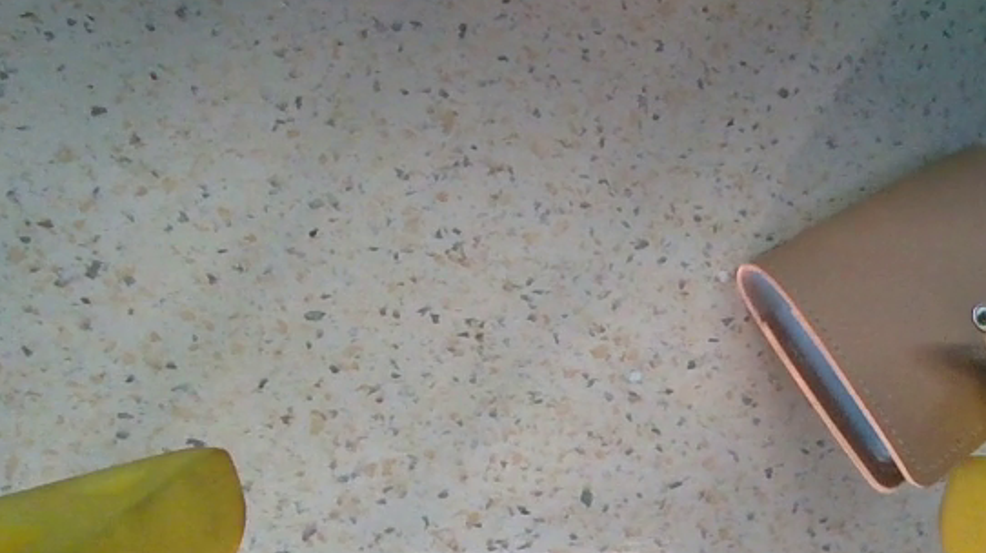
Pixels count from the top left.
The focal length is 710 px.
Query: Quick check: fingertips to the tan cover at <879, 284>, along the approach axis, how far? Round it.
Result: 11 cm
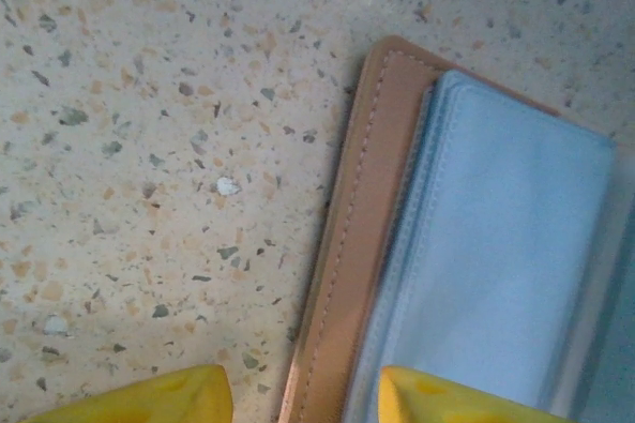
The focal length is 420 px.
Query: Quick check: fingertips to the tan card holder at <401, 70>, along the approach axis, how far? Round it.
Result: 3 cm
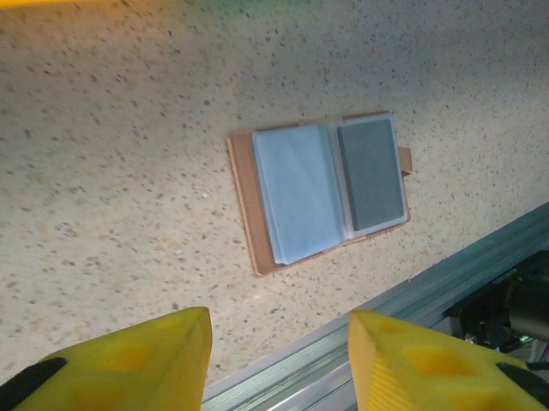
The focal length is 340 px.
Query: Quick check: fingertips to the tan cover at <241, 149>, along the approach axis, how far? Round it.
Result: 16 cm
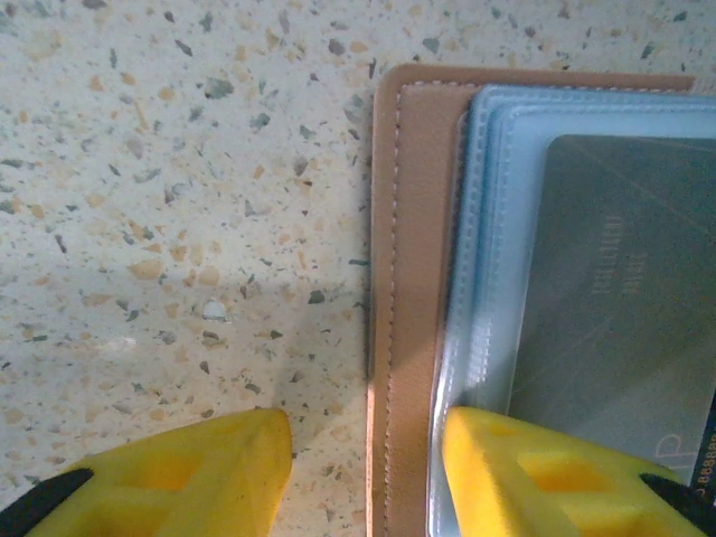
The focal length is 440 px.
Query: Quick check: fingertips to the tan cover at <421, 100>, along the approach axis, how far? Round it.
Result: 1 cm
